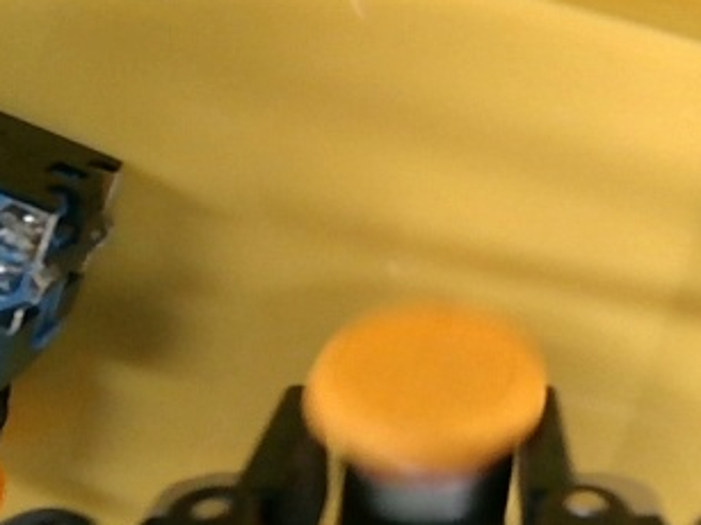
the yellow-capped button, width 37 millimetres
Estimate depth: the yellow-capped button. 131 millimetres
